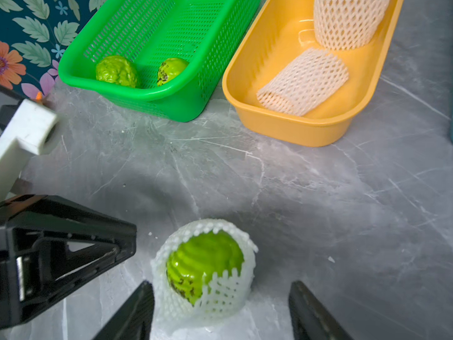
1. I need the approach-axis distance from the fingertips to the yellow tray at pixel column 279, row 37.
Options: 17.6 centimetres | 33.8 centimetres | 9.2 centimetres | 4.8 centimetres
33.8 centimetres
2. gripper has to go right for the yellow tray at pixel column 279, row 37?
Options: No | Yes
Yes
